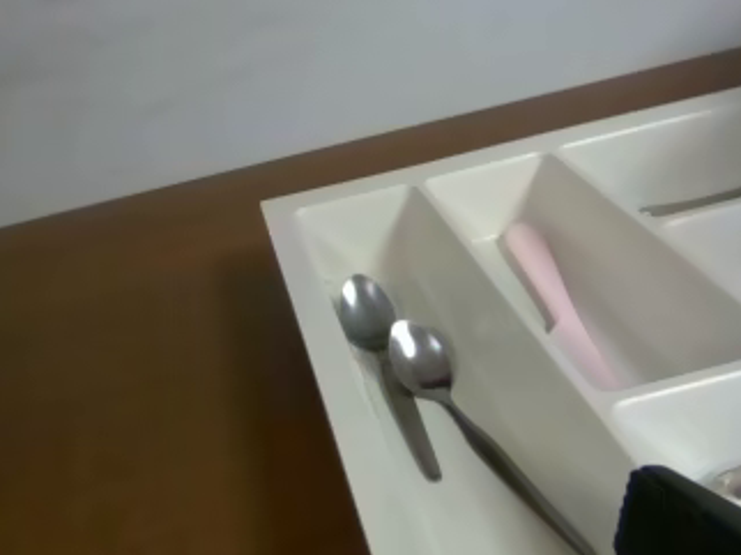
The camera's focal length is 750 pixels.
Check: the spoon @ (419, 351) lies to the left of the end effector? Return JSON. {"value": false}
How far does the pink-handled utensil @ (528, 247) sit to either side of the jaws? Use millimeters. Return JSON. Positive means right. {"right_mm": 149}
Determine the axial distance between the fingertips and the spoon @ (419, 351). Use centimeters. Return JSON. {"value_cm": 22.6}
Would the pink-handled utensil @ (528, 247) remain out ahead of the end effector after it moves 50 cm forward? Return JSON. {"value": false}
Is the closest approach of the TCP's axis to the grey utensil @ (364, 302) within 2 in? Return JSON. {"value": false}
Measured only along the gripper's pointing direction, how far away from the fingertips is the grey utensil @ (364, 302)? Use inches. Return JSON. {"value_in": 10.7}
